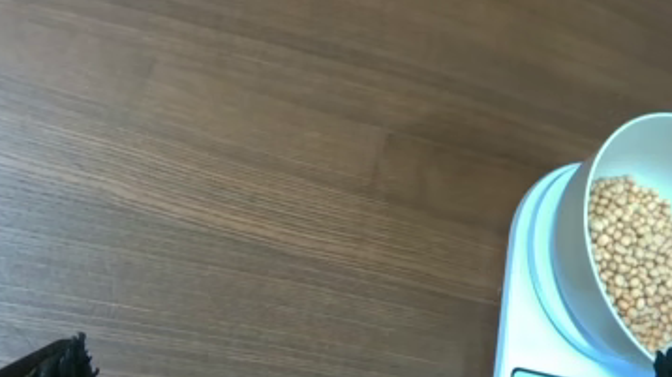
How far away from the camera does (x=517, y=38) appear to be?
0.486m

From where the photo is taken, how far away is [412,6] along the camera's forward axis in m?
0.469

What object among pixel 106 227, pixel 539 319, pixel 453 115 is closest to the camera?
pixel 106 227

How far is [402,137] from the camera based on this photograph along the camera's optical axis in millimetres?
433

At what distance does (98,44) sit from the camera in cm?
39.9

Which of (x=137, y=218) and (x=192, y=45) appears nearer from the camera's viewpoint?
(x=137, y=218)

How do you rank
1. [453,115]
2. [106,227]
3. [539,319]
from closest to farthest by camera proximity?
[106,227]
[539,319]
[453,115]

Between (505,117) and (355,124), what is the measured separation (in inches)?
4.82

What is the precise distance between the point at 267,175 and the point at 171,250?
0.246ft

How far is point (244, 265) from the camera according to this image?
0.381 metres

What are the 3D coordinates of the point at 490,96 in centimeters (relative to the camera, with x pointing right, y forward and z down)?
(12.0, 46.2, -7.2)

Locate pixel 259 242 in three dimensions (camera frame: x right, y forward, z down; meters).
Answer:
(-0.046, 0.387, 0.033)

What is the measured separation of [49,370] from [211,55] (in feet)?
1.145

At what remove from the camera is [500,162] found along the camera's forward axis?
0.447 m

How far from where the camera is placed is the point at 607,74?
19.67 inches

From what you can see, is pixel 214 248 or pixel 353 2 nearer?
pixel 214 248

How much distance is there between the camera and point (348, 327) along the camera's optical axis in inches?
15.15

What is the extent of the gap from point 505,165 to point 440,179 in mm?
56

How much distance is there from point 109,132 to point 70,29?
0.244 feet

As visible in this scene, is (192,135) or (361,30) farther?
(361,30)

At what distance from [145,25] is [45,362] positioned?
1.173 ft

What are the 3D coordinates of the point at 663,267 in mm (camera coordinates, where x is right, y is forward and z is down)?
(225, 401, 54)

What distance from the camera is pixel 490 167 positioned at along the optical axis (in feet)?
1.454
